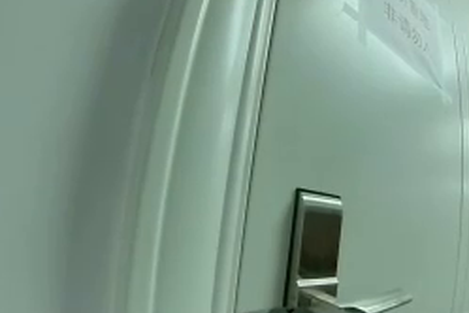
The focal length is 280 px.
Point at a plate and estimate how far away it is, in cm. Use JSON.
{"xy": [317, 240], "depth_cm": 31.4}
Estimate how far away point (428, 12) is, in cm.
57.1
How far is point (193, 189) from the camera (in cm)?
22.7
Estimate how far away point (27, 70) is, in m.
0.164
